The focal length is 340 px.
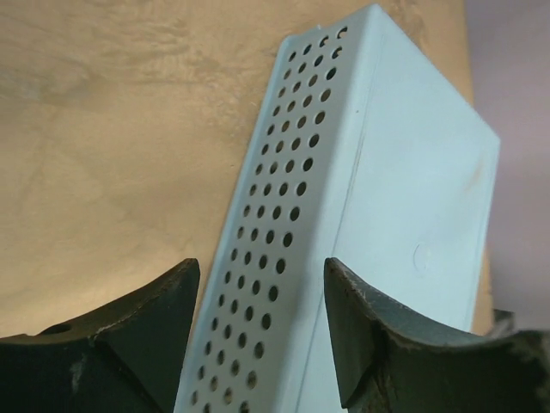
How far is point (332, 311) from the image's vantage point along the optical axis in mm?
126

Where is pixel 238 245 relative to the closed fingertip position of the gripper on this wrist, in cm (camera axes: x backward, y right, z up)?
(-6.6, -1.8, 0.2)

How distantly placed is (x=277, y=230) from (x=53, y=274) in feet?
0.392

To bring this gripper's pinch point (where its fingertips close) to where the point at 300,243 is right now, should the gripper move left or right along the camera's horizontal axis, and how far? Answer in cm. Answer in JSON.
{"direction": "right", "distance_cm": 1.9}

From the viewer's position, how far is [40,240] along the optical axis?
168 millimetres

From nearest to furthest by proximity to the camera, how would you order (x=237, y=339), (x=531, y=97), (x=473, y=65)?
1. (x=237, y=339)
2. (x=531, y=97)
3. (x=473, y=65)

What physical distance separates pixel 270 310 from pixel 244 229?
6.0cm

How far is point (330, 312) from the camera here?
5.15 inches

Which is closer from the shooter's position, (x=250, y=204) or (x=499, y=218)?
(x=250, y=204)

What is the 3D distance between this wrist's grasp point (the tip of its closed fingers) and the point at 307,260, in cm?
3.0

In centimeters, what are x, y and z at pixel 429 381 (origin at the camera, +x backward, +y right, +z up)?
(-5.2, 2.3, -2.7)

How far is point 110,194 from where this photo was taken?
187 mm

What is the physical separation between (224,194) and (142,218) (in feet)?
0.185

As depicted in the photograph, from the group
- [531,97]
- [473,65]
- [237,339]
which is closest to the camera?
[237,339]

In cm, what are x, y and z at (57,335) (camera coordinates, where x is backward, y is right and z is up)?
(-6.6, -4.4, -2.5)

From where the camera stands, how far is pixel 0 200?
15.9cm

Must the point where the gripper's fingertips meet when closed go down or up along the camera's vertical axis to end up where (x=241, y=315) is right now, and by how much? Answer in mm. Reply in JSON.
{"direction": "down", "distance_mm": 35}

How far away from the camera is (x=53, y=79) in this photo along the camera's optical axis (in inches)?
6.70

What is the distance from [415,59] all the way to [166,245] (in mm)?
198

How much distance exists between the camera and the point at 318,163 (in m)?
0.183

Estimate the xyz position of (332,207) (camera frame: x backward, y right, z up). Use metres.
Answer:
(-0.175, 0.027, 0.001)

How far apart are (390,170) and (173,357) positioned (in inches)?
6.12

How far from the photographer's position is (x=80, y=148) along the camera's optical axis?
178 millimetres

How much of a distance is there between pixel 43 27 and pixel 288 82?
142 mm

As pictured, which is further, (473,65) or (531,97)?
(473,65)

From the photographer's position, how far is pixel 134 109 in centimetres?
19.4

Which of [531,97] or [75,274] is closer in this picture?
[75,274]
